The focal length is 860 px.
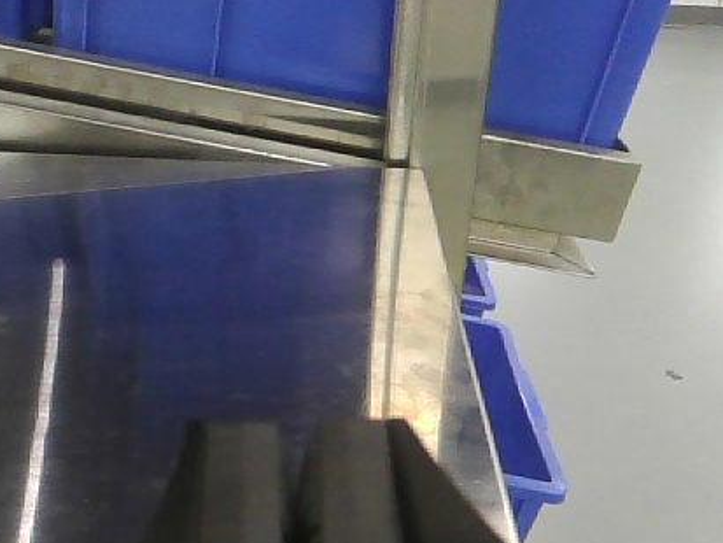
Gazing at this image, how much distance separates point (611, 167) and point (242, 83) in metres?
0.280

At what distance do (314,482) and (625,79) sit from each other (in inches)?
24.20

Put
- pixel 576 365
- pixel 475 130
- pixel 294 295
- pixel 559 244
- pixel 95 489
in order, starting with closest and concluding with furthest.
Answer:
pixel 95 489, pixel 294 295, pixel 475 130, pixel 559 244, pixel 576 365

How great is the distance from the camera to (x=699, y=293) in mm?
2358

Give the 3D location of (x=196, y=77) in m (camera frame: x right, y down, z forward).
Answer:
(-0.119, -0.141, 0.619)

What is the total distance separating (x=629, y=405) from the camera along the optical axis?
1851mm

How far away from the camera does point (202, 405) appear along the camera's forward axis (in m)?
0.330

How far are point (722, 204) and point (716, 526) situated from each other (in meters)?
1.681

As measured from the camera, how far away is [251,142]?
610 millimetres

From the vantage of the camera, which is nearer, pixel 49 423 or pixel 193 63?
pixel 49 423

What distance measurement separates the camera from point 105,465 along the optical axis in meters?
0.291

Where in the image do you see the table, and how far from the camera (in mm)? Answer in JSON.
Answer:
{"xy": [433, 380], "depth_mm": 356}

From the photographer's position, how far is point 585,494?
1589mm

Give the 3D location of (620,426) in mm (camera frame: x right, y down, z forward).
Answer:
(511, 307, 1783)

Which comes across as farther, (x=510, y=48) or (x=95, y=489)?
(x=510, y=48)

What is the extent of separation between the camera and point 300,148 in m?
0.614

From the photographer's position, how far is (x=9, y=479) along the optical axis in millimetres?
281

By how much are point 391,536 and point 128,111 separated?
0.573 meters
